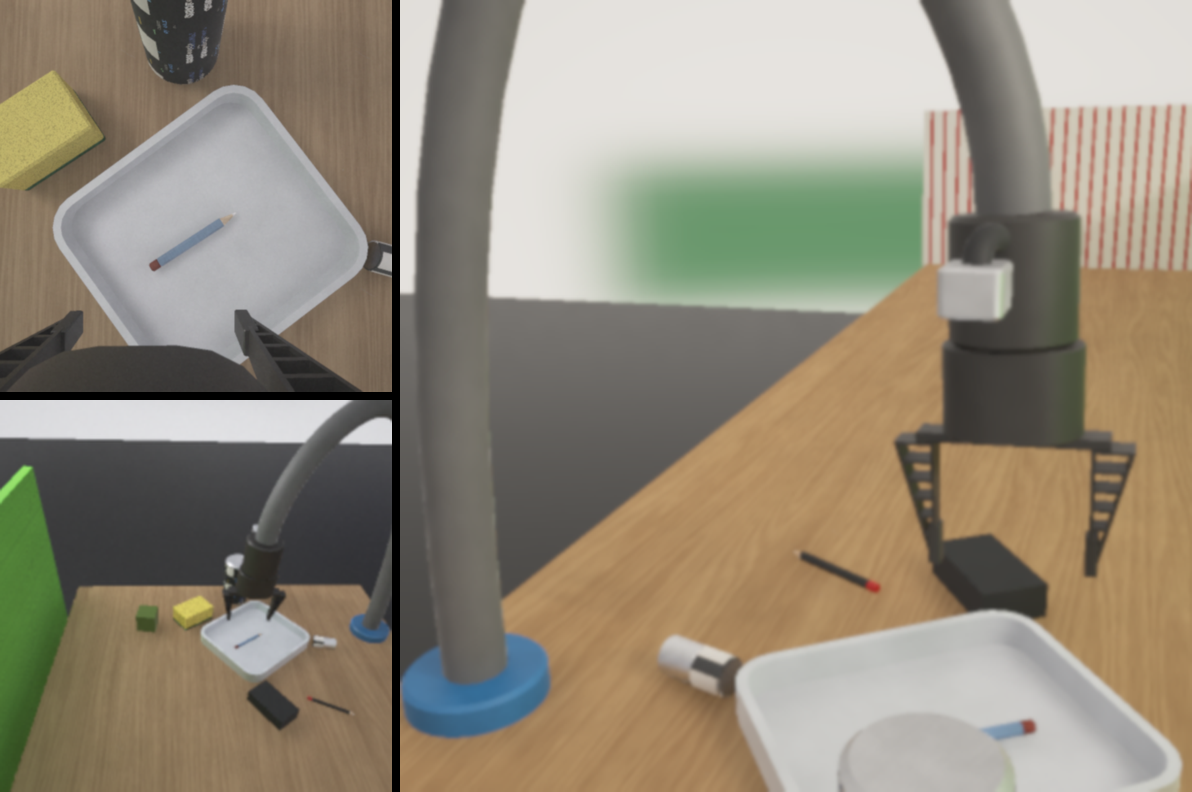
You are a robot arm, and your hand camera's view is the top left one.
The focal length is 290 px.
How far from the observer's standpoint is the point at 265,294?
25.2 cm

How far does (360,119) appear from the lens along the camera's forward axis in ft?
0.869

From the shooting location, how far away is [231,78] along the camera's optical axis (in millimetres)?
265

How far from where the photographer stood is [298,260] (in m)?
0.254

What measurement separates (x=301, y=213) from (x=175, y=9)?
0.186 m

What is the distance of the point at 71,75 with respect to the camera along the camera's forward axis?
262 millimetres

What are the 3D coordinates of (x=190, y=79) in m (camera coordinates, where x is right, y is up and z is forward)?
(-0.005, 0.101, 0.251)

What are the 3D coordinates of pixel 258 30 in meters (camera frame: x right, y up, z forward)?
(0.058, 0.152, 0.267)

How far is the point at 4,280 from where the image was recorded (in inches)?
9.91

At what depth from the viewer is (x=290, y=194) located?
25.7cm

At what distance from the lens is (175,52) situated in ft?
0.678

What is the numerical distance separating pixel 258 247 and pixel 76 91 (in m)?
0.217

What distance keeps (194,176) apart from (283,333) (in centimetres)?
15.8

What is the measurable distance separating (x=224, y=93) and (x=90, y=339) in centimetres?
24.1

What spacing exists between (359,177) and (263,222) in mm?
96

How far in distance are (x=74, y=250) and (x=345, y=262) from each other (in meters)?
0.227

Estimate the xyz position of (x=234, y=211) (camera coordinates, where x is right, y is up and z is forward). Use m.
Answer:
(0.034, -0.014, 0.256)

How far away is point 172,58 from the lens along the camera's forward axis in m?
0.215
